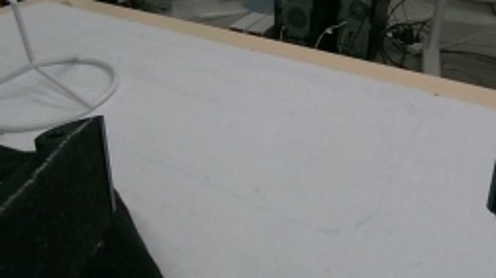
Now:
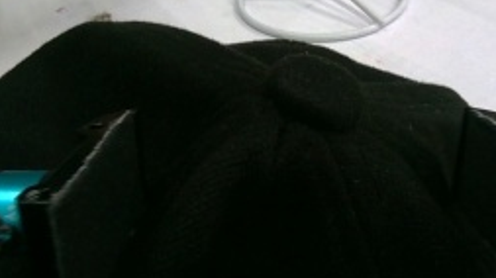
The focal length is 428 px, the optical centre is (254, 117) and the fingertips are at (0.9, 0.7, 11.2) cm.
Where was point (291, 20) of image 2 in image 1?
[17, 115]
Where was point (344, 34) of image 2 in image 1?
[59, 119]
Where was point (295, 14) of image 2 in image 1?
[21, 109]
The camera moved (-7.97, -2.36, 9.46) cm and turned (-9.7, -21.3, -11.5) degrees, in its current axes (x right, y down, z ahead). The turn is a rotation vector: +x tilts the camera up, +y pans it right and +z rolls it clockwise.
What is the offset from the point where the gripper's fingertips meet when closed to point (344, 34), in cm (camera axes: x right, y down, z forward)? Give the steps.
Match in image 1: (59, 119)
Lens distortion: small
Corrected for the turn = (59, 119) rotated by (9.7, 21.3, 11.5) degrees = (238, 28)
Disparity in x = 238 - 344 = -106 px
Pixels from centre = 238 - 254 = -16 px
Depth = (focal length * move right - pixels from centre * move ahead) / disparity = (428 * (-7.97) - (-16) * 9.46) / (-106) = (-3411.16 - (-151.36)) / (-106) = -3259.8 / (-106) = 30.8 cm
Right of the camera = (x - centre x) * depth / focal length = (344 - 254) * 30.8 / 428 = 6.5 cm
Down from the camera = (y - centre y) * depth / focal length = (34 - 117) * 30.8 / 428 = -6.0 cm
From the fingertips = (right, down, depth) - fingertips = (6.5, -6.0, 30.8) - (0.9, 0.7, 11.2) = (5.6, -6.7, 19.6) cm
Between the fingers? no
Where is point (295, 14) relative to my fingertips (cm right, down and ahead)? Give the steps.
Match in image 1: (21, 109)
Lens distortion: small
Corrected for the turn = (21, 109) rotated by (9.7, 21.3, 11.5) degrees = (208, 13)
Disparity in x = 208 - 295 = -87 px
Pixels from centre = 208 - 254 = -46 px
Depth = (focal length * move right - pixels from centre * move ahead) / disparity = (428 * (-7.97) - (-46) * 9.46) / (-87) = (-3411.16 - (-435.16)) / (-87) = -2976 / (-87) = 34.2 cm
Right of the camera = (x - centre x) * depth / focal length = (295 - 254) * 34.2 / 428 = 3.3 cm
Down from the camera = (y - centre y) * depth / focal length = (14 - 117) * 34.2 / 428 = -8.2 cm
From the fingertips = (right, down, depth) - fingertips = (3.3, -8.2, 34.2) - (0.9, 0.7, 11.2) = (2.4, -8.9, 23.0) cm
Between the fingers? no
